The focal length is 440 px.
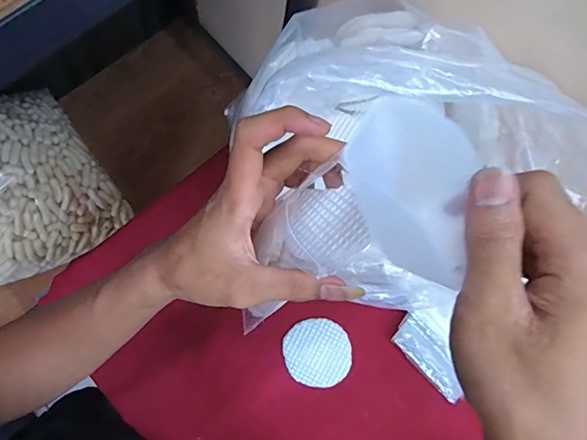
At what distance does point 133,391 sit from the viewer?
0.492 m

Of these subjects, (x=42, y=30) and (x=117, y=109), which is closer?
(x=42, y=30)

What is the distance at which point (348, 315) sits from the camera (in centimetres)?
54.2

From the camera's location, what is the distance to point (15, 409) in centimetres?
31.8

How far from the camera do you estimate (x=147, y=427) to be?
48.4 cm

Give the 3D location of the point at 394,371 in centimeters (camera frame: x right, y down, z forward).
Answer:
(11.2, 17.5, 52.7)

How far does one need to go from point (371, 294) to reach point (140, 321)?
0.697 ft

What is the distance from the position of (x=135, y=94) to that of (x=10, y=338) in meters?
0.603

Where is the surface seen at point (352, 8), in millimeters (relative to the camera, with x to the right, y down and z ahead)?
(49, -189, 416)

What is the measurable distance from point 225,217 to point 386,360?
35.8cm

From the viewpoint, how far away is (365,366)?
1.741 feet

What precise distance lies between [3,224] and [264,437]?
43.1cm

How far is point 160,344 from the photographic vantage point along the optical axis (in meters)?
0.499

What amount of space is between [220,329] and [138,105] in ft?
1.662

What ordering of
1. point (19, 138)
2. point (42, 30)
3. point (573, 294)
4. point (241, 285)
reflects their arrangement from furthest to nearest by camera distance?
point (19, 138) → point (42, 30) → point (241, 285) → point (573, 294)

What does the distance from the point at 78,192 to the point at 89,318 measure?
0.374 metres

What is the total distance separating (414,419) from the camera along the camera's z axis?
511mm

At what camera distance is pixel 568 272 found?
19.2 cm

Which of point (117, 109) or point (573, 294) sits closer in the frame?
point (573, 294)

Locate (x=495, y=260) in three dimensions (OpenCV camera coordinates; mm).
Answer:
(80, 17, 194)

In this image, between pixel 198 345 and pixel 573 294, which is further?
pixel 198 345

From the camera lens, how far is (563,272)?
0.634 feet

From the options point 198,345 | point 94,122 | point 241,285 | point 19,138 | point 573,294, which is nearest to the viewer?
point 573,294
